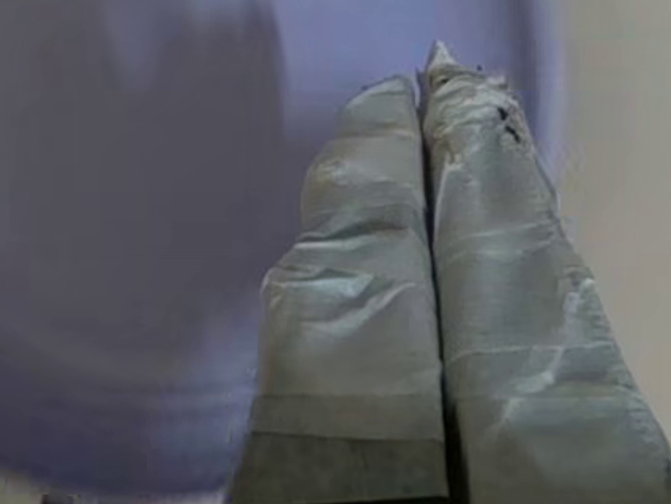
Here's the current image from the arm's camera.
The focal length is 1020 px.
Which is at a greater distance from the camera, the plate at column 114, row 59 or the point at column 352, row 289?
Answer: The plate at column 114, row 59.
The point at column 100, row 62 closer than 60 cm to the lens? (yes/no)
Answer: Yes.
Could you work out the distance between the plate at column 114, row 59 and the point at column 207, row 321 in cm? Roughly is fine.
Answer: About 7 cm.
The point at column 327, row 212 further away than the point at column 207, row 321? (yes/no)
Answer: No.
